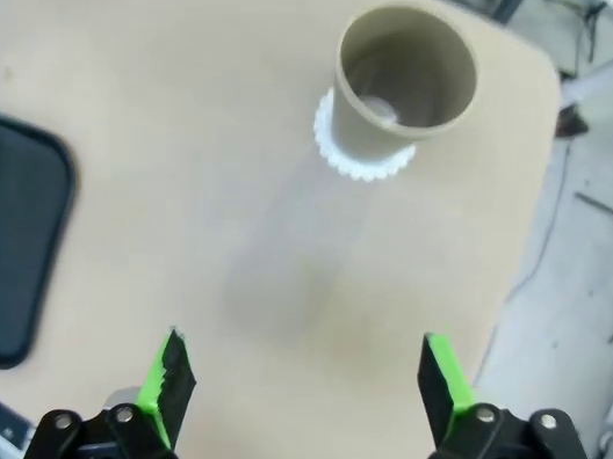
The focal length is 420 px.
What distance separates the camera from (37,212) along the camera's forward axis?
1.190 ft

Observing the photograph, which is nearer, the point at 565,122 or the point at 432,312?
the point at 432,312

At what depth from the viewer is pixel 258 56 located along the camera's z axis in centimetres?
37.6

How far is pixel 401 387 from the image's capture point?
1.233ft

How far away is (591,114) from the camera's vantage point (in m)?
1.292

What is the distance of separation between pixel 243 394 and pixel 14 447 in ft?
1.556

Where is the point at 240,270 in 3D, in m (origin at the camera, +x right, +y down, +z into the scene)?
(-0.059, 0.037, 0.373)

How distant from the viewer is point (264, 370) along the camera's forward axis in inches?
14.67

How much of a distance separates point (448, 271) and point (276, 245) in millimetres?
161

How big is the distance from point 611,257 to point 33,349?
169.7 centimetres

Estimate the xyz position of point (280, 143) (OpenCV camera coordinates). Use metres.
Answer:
(-0.024, -0.078, 0.376)

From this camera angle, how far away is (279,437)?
0.372 m

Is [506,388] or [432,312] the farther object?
[506,388]

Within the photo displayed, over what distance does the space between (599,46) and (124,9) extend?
174.3 centimetres

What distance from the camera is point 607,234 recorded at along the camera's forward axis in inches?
50.69

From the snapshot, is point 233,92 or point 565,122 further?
point 565,122

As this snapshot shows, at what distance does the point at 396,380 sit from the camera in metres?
0.376

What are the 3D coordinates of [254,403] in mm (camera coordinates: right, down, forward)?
(-48, 164, 372)

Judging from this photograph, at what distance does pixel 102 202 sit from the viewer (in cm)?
37.0

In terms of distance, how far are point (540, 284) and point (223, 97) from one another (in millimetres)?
1293

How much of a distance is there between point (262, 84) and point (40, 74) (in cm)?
24.9
